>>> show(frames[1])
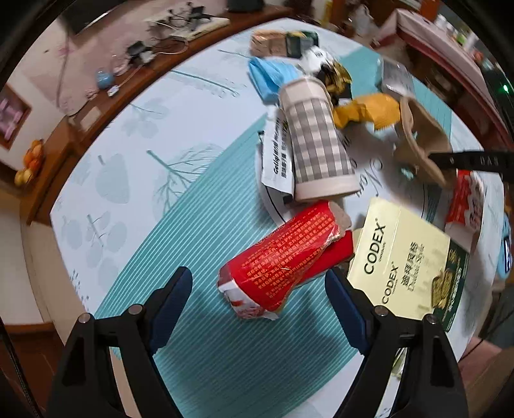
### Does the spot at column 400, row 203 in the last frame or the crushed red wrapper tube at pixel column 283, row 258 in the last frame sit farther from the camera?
spot at column 400, row 203 in the last frame

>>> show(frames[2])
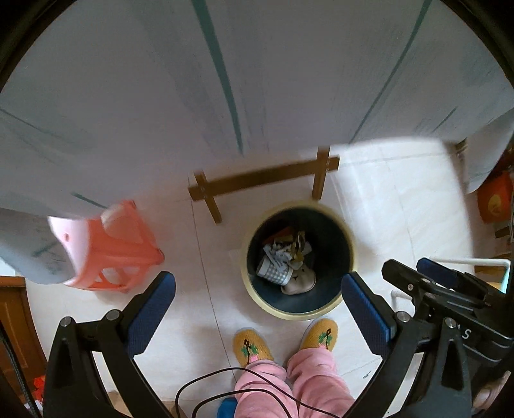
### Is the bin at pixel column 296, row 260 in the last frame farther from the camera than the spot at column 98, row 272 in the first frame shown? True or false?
true

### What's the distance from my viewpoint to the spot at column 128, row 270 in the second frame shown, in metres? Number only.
0.567

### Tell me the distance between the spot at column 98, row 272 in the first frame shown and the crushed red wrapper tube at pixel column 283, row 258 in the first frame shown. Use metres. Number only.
0.207

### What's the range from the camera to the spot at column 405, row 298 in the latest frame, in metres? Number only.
0.529

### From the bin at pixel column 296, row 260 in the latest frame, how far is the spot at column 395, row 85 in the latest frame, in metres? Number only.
0.476

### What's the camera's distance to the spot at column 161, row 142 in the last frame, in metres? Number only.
0.094

